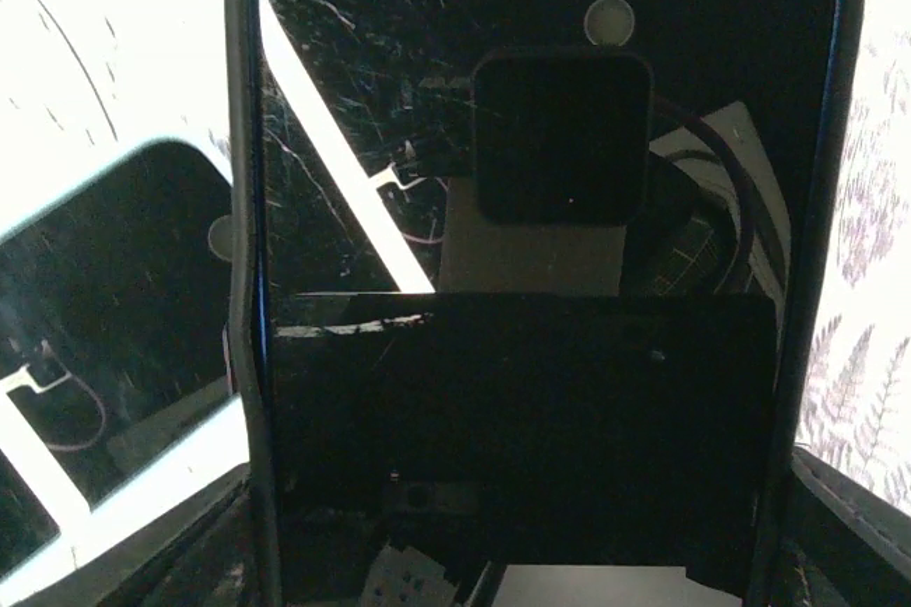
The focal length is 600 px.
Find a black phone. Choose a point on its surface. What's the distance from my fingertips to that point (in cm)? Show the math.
Where the fingertips would meet: at (518, 490), depth ~ 9.5 cm
Black phone: at (539, 111), depth ~ 7.1 cm
Ahead = object depth - fingertip depth = 7.1 - 9.5 = -2.4 cm
Right of the fingertips ~ 0.2 cm
Down from the fingertips ~ -5.3 cm
Straight-line distance = sqrt(ahead**2 + right**2 + down**2) = sqrt((-2.4)**2 + 0.2**2 + (-5.3)**2) = 5.8 cm
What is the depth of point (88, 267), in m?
0.158
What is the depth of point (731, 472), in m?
0.081
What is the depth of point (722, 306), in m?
0.076
